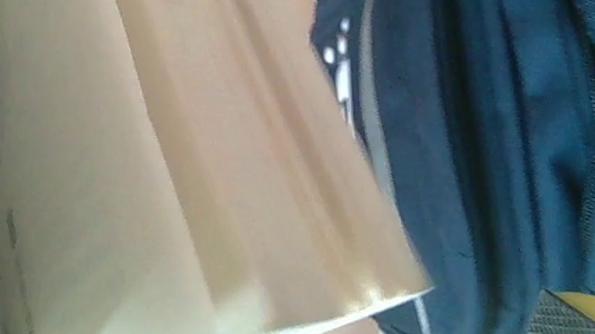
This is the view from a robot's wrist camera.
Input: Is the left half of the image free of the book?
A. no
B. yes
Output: A.
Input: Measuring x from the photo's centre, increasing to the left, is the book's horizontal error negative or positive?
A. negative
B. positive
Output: B.
